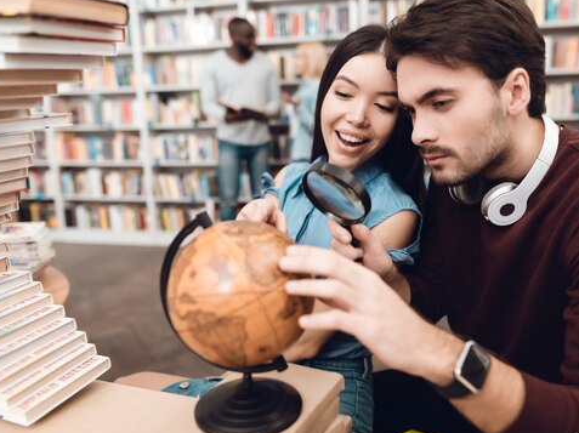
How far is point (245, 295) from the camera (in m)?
0.821
